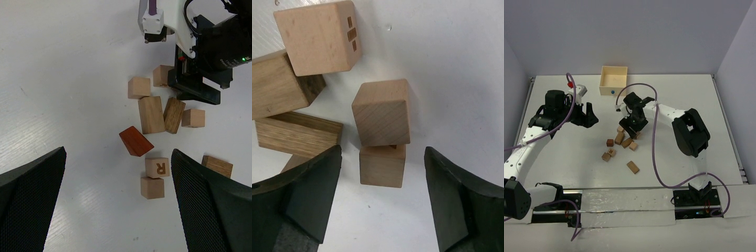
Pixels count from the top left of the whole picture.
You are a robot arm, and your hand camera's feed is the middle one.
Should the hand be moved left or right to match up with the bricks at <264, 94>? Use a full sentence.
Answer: In this image, the bricks at <264, 94> sits on the gripper's left.
